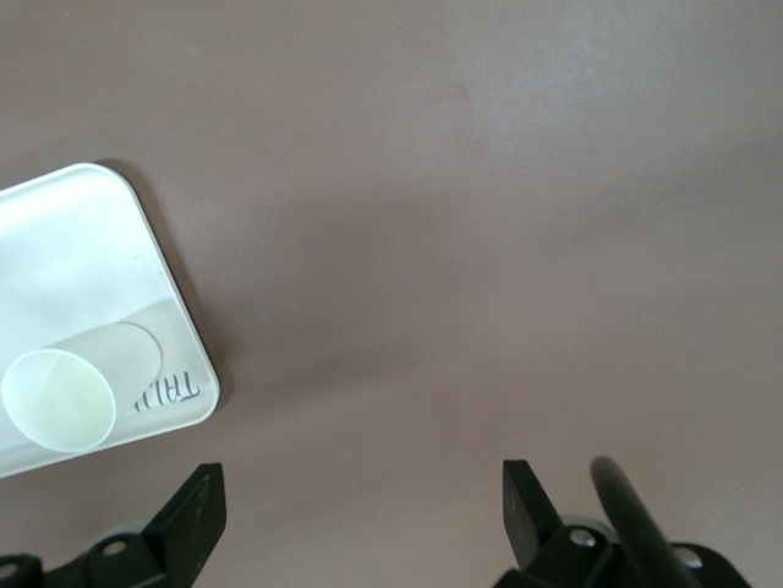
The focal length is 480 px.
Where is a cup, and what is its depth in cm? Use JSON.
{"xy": [64, 388], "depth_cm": 35.2}
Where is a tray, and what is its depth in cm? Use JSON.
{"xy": [82, 266], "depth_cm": 37.1}
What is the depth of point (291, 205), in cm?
35.4
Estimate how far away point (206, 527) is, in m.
0.134
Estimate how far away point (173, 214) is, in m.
0.359
